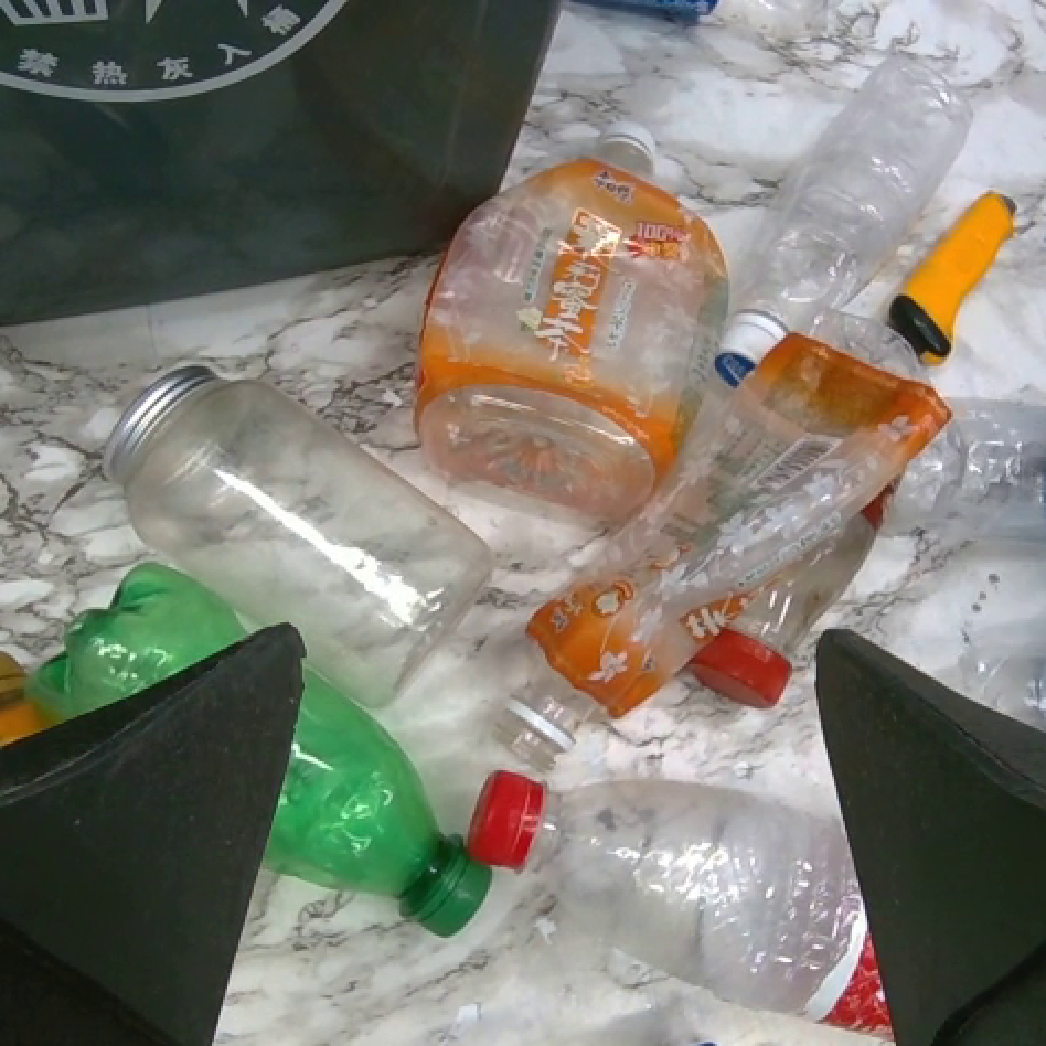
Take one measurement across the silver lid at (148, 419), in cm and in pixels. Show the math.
Real size ≈ 4.6 cm
Edge pixels: (102, 466), (202, 367)
Size in the image = sqrt((202 - 102)^2 + (466 - 367)^2) = 141 px
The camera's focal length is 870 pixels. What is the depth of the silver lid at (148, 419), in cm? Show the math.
Distance from the camera = focal length * real size / size in the image = 870 * 4.6 / 141 = 28.4 cm
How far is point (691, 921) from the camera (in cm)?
29.9
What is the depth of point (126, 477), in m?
0.28
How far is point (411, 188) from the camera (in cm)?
33.7
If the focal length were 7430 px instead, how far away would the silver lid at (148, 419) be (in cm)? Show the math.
Distance from the camera = focal length * real size / size in the image = 7430 * 4.6 / 141 = 242.4 cm
